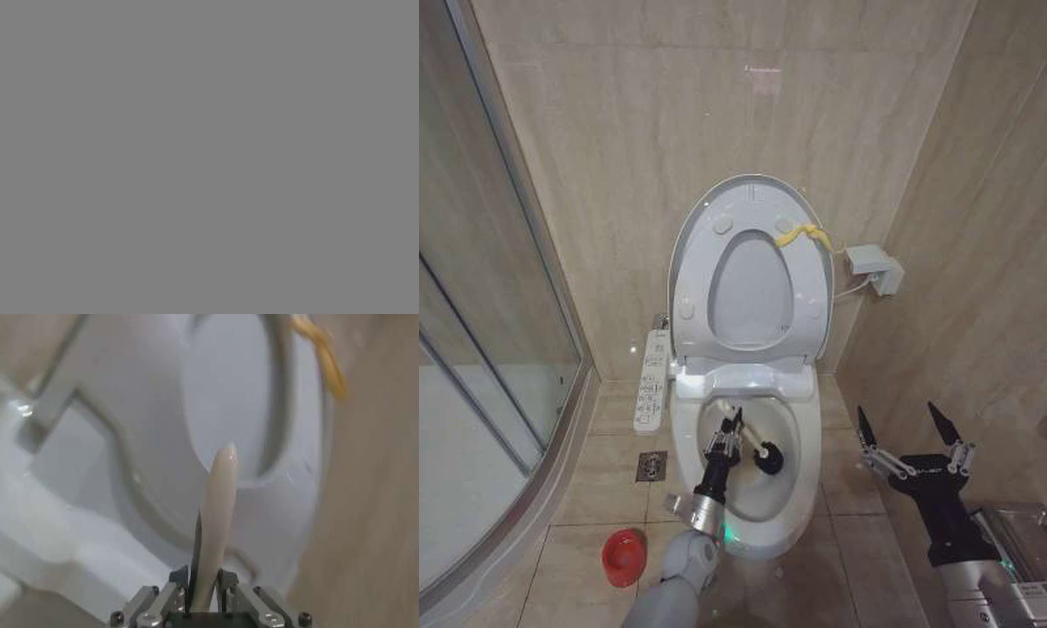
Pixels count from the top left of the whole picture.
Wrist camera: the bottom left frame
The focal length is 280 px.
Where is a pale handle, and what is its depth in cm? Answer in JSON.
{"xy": [215, 508], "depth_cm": 16.5}
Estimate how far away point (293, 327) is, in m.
0.491
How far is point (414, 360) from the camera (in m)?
0.815
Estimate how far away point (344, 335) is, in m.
0.987
